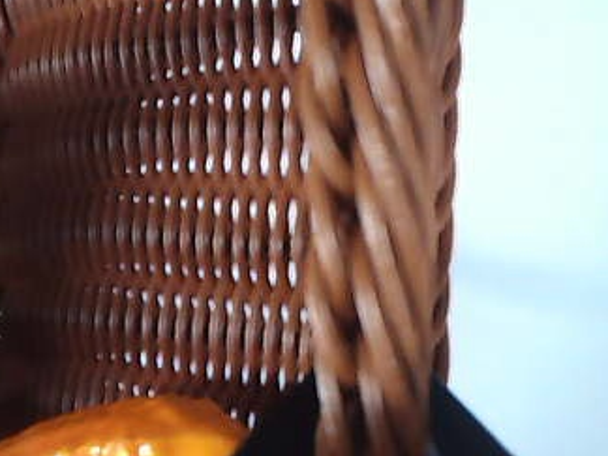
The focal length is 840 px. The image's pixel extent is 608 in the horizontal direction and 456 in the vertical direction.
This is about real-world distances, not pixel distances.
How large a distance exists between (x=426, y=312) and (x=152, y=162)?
124 mm

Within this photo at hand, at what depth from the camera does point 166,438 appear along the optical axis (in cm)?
16.9

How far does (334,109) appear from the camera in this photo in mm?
98

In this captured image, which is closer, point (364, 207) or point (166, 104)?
point (364, 207)

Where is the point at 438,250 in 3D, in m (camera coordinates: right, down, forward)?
(0.017, 0.003, 0.109)

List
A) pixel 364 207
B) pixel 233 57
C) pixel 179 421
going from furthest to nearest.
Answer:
1. pixel 233 57
2. pixel 179 421
3. pixel 364 207

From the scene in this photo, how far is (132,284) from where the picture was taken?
0.21 meters

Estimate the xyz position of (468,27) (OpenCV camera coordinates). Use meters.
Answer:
(0.063, -0.077, 0.319)

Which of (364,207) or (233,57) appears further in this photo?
(233,57)

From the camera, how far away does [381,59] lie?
0.10 meters

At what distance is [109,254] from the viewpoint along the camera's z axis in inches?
8.68

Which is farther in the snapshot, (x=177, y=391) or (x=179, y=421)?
(x=177, y=391)

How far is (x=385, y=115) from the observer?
0.314ft

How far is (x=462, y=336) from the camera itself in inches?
11.31

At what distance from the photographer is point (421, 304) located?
3.90 inches

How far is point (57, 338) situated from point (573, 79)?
0.19 metres

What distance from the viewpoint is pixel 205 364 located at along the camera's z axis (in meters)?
0.20

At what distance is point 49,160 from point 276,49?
0.274ft

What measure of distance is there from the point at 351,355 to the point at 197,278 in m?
0.10

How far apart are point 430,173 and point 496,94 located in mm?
217

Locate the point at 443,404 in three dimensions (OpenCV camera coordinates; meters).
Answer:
(0.018, 0.023, 0.110)

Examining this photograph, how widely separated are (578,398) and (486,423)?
32mm

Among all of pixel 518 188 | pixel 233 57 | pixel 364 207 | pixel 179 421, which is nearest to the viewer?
pixel 364 207
